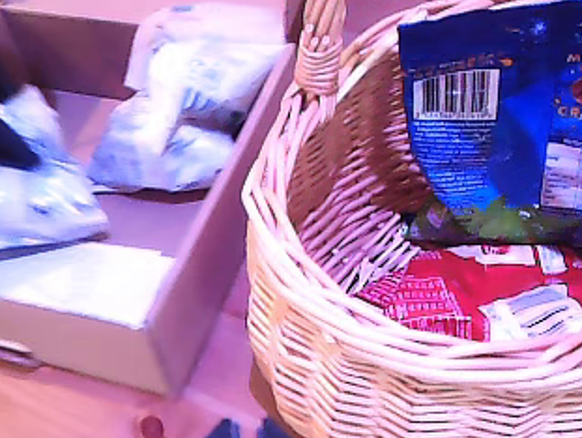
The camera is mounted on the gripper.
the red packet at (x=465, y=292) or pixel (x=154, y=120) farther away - pixel (x=154, y=120)
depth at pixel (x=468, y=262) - 400 mm
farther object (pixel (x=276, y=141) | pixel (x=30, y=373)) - pixel (x=30, y=373)
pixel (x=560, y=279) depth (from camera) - 379 mm
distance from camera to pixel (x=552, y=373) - 273 mm
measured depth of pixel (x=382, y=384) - 303 mm
